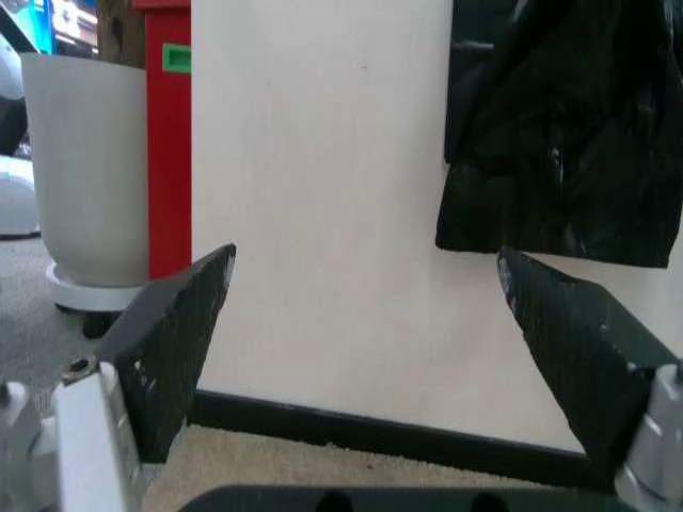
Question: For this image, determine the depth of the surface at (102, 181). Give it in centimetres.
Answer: It's roughly 77.5 cm from the lens.

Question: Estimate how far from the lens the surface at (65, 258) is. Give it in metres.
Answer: 0.827 m from the camera.

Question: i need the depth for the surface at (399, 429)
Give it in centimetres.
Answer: Close to 61.5 cm.

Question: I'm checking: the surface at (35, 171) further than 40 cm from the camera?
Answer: Yes

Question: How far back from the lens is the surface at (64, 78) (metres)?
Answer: Roughly 0.724 m from the viewpoint.

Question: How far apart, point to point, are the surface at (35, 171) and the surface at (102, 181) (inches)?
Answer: ~6.9 in

